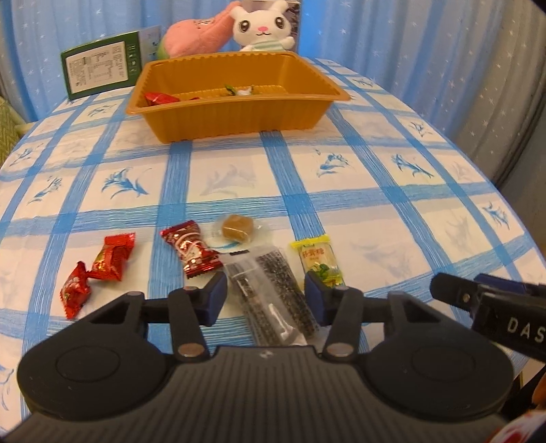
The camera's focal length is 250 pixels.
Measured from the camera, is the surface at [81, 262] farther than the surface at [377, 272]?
nope
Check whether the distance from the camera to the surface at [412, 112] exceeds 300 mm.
yep
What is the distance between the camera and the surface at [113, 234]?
196 mm
